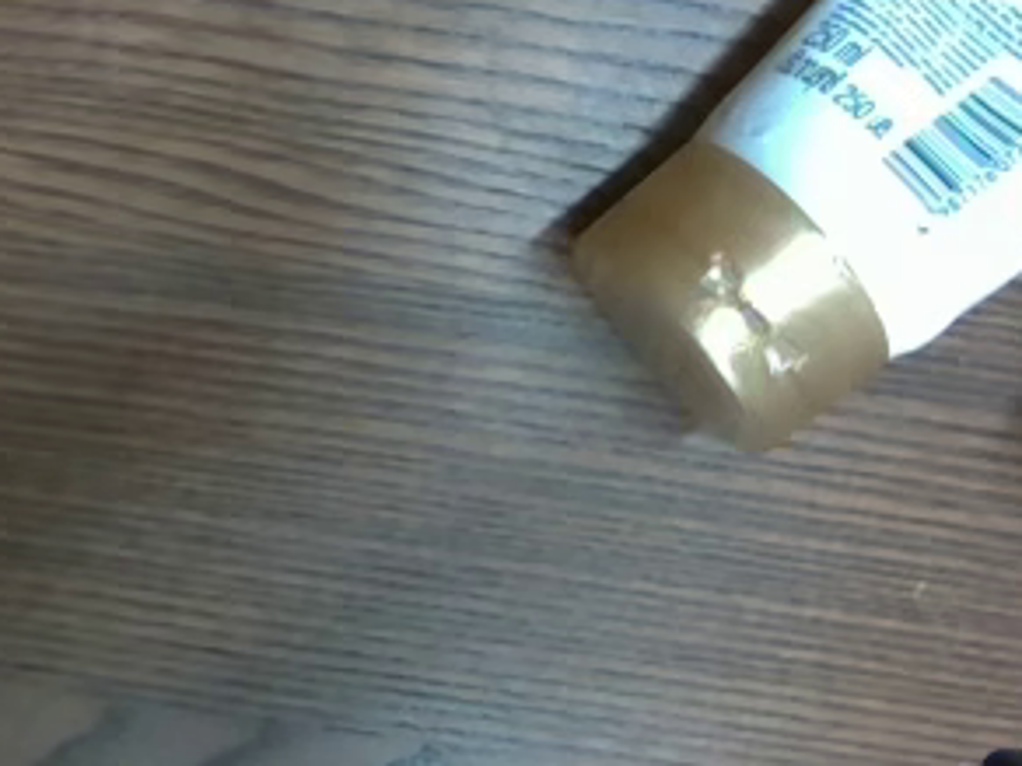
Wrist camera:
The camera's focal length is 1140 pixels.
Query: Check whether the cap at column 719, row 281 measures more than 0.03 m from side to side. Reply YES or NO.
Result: YES
